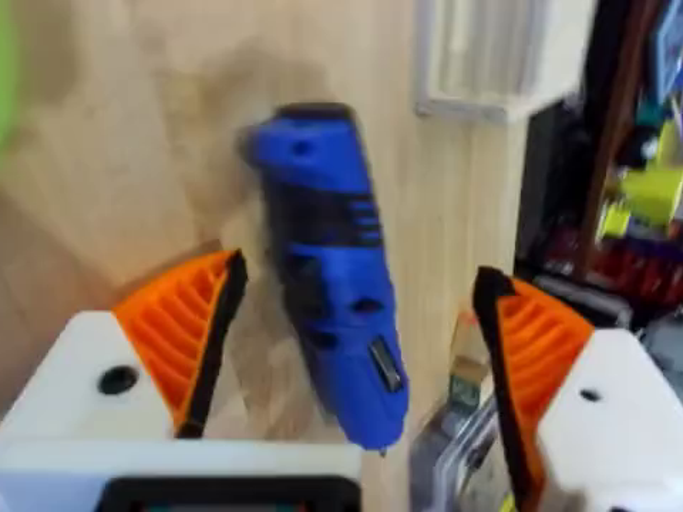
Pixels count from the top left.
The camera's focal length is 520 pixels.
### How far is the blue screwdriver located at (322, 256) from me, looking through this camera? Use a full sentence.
Relative to the camera, the blue screwdriver located at (322, 256) sits at a depth of 21 cm.

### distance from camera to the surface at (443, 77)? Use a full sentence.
The z-distance from the camera to the surface at (443, 77) is 27 cm.

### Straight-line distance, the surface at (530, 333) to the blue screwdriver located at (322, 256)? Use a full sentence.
The surface at (530, 333) and the blue screwdriver located at (322, 256) are 8 cm apart.

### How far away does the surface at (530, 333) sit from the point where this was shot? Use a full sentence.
The depth of the surface at (530, 333) is 17 cm.

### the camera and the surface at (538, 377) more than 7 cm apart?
yes

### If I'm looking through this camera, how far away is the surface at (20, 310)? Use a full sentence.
Measured from the camera, the surface at (20, 310) is 16 cm away.

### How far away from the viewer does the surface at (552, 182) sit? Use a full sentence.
Measured from the camera, the surface at (552, 182) is 332 cm away.

